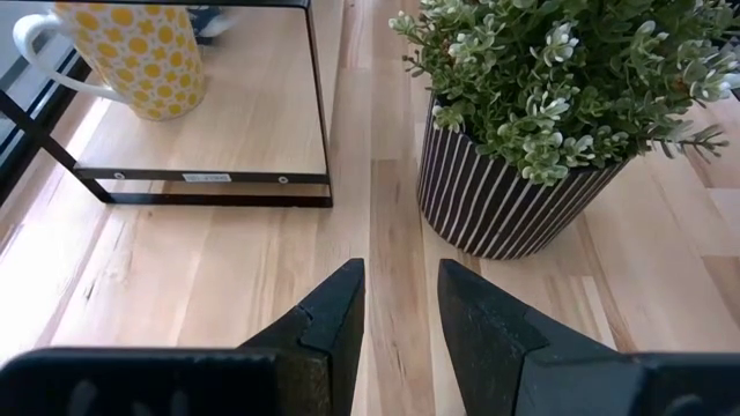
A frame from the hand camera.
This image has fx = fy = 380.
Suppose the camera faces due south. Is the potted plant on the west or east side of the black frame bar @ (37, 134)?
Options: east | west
west
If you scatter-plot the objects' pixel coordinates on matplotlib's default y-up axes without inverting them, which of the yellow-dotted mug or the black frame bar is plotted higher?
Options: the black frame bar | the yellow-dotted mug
the black frame bar
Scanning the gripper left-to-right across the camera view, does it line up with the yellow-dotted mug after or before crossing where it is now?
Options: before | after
before
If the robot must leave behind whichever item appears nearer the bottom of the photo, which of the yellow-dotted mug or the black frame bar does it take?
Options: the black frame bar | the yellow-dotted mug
the yellow-dotted mug
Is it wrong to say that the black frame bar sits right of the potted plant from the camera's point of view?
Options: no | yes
yes
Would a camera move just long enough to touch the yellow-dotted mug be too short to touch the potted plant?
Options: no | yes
no
